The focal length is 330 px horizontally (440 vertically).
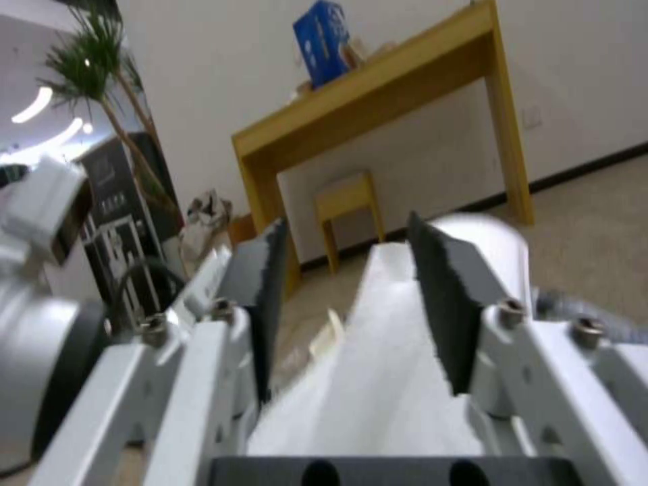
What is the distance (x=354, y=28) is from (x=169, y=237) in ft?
6.942

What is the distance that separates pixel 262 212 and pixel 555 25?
1.792m

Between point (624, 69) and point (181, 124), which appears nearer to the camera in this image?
point (624, 69)

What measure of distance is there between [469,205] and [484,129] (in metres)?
0.350

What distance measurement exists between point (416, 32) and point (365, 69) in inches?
20.28

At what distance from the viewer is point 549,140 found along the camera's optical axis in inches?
72.97

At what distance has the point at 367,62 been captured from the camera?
1.598 meters

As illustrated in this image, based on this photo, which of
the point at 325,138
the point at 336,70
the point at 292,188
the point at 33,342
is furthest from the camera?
the point at 292,188

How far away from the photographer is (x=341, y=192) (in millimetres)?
1938

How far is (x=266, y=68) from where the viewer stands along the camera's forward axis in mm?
2152

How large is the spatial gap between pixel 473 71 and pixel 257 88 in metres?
1.327

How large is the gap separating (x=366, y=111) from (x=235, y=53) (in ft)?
3.252

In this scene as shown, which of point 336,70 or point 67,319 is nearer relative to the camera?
point 67,319

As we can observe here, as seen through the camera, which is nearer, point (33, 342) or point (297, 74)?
point (33, 342)

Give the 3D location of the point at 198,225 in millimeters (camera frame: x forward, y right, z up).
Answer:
(1934, -735, 88)

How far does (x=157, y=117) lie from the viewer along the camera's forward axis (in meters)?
2.480

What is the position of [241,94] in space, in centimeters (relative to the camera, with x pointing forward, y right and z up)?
(223.4, -55.6, 77.1)

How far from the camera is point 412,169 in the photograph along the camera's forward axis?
2110 millimetres

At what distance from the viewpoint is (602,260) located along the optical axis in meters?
1.060

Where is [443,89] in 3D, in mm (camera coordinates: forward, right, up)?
(1851, 684, 664)

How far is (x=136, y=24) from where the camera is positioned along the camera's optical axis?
2408mm

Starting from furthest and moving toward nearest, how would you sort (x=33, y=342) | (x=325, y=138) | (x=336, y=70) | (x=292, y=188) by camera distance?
(x=292, y=188) > (x=325, y=138) > (x=336, y=70) > (x=33, y=342)

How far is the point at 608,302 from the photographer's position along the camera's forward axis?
0.875 m
